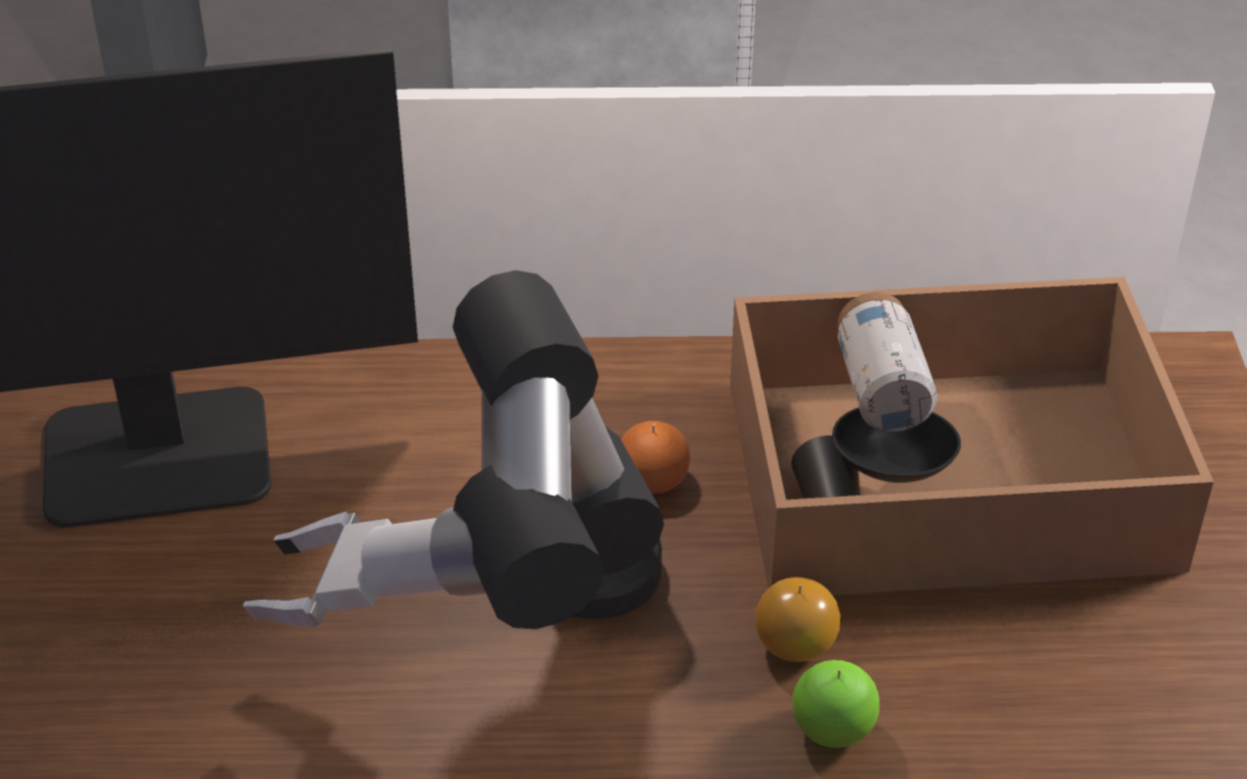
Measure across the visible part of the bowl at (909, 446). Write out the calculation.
Real span ~ 11.9 cm
Edges: (834, 442), (959, 450)
Span in the image = sqrt((959 - 834)**2 + (450 - 442)**2) = 125 px
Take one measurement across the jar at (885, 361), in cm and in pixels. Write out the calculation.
Real span ~ 7.2 cm
Edges: (848, 374), (921, 350)
Span in the image = sqrt((921 - 848)**2 + (374 - 350)**2) = 77 px
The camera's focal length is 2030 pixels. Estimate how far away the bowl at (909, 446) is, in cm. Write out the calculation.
Distance from the camera = focal length * real span / span in the image = 2030 * 11.9 / 125 = 193.3 cm
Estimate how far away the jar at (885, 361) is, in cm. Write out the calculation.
Distance from the camera = focal length * real span / span in the image = 2030 * 7.2 / 77 = 189.8 cm
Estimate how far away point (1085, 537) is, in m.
1.88
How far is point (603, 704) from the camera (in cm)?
180.3
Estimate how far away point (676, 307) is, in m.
2.47
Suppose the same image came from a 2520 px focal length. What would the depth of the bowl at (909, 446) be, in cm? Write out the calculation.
Distance from the camera = focal length * real span / span in the image = 2520 * 11.9 / 125 = 239.9 cm
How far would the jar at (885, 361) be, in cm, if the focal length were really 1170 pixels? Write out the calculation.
Distance from the camera = focal length * real span / span in the image = 1170 * 7.2 / 77 = 109.4 cm
